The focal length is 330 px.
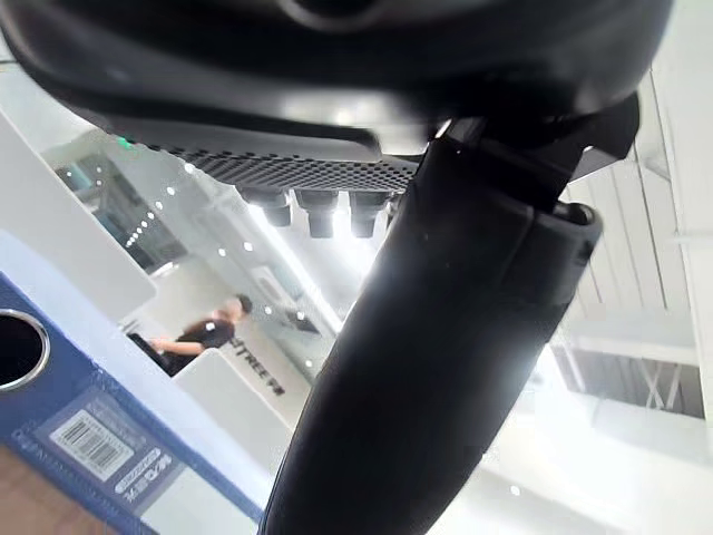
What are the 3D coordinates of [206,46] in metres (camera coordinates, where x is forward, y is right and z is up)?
(0.038, -0.018, 0.027)

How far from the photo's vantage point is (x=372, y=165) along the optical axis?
0.265 ft

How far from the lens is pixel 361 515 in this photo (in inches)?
2.43

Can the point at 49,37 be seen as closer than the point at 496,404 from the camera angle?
Yes

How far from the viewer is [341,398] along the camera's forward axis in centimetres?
5.7

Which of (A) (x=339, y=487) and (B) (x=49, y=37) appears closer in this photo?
(B) (x=49, y=37)

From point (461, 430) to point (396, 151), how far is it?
0.167ft

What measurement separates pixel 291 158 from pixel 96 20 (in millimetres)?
38

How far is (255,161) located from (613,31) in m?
0.062

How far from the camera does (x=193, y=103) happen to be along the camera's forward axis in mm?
45

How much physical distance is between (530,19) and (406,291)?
36 millimetres

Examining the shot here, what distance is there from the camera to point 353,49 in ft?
0.125

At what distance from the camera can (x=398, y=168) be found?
0.280ft

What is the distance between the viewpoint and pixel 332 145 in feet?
0.199

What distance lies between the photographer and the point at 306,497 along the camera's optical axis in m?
0.062

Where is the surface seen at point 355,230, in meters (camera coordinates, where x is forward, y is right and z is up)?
(0.171, -0.007, 0.028)

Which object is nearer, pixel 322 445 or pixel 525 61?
pixel 525 61

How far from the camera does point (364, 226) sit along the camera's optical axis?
170mm

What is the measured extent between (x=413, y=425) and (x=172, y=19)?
6.2cm

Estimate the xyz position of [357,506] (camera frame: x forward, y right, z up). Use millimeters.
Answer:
(61, -2, -40)

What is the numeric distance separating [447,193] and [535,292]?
0.066ft
